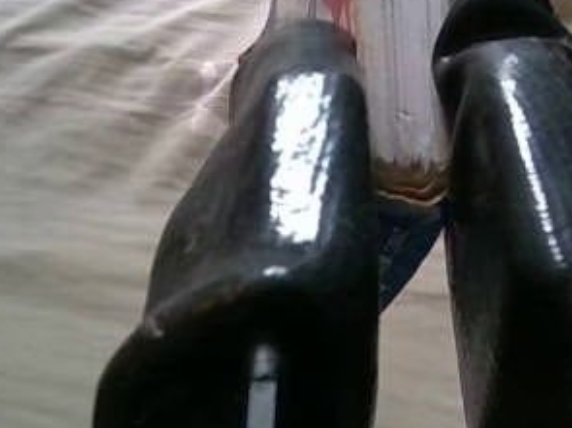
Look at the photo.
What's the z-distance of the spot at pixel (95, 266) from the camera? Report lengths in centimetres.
38.8 centimetres.

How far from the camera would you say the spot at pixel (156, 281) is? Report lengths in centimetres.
7.9 centimetres.

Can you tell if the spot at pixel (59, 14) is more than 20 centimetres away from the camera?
Yes.

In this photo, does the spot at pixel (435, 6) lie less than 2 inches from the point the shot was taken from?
No.

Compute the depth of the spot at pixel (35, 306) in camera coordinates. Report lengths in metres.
0.379 metres.

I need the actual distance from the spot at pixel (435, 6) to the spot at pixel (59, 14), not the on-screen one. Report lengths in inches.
18.2 inches.

